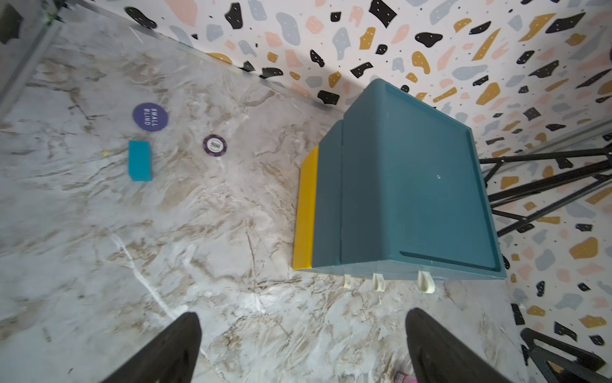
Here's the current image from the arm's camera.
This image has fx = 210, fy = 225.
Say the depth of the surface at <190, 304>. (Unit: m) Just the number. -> 0.30
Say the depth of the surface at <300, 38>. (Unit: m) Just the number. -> 0.41
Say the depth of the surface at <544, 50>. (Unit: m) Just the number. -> 0.41
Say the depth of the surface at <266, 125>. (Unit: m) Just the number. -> 0.44
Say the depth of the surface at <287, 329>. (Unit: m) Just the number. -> 0.34
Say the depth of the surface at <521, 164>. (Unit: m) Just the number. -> 0.69
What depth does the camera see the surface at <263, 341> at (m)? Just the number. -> 0.32
